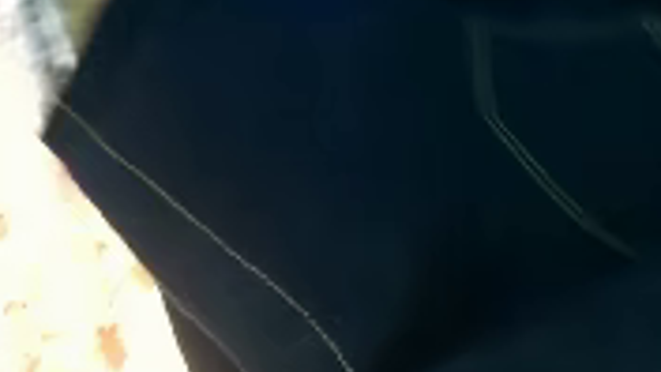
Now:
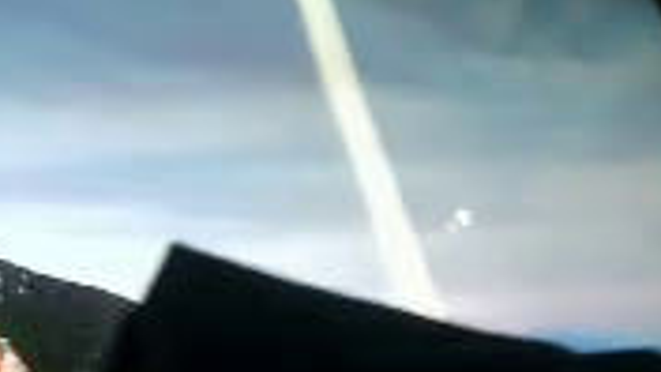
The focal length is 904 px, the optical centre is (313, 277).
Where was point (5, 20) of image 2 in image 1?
out of view
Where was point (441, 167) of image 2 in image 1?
out of view
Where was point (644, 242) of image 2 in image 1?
out of view
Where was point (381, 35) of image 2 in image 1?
out of view
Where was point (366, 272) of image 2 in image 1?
out of view
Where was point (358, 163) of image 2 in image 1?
out of view
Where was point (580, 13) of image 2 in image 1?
out of view
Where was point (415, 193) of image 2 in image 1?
out of view
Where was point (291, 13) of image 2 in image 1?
out of view
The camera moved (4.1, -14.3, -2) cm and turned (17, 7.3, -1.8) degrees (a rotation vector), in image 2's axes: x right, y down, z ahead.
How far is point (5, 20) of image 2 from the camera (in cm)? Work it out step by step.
Match in image 1: out of view, so can't triangulate
Depth ≈ 62.0 cm
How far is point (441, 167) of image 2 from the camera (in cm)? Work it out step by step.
Match in image 1: out of view, so can't triangulate
Depth ≈ 74.9 cm
